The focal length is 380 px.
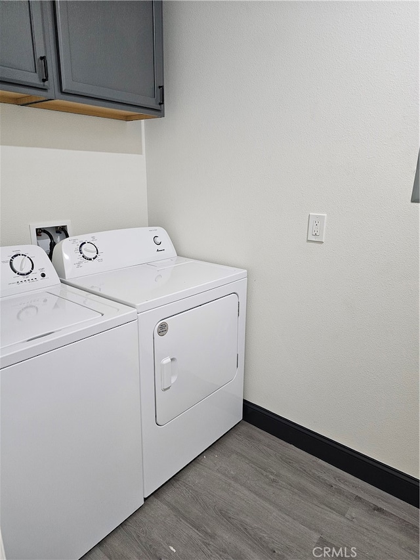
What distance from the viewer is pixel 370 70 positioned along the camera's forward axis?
53.0 inches

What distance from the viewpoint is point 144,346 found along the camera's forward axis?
137 centimetres

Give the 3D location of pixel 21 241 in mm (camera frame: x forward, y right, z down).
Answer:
(1733, -854, -176)

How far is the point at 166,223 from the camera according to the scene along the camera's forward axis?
2186 millimetres

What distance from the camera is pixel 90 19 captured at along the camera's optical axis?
4.92 feet

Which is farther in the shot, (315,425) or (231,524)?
(315,425)

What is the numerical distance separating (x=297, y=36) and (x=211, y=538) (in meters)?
1.92

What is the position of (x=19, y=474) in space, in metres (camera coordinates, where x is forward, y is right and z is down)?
(1.06, -0.53, 0.54)

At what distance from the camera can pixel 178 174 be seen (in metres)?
2.04

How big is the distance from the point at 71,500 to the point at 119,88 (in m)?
1.61

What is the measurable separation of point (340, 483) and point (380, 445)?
244 mm

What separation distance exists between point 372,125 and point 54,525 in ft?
5.61

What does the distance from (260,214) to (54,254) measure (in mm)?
947

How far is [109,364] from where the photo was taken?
4.09ft

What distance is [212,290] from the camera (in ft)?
5.33

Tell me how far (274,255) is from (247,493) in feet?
3.34

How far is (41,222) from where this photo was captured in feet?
5.87

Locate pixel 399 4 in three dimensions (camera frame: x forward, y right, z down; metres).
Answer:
(1.24, 0.62, -0.90)

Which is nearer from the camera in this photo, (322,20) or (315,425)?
(322,20)

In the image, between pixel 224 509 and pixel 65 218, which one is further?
pixel 65 218

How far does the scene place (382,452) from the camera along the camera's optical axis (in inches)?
62.4
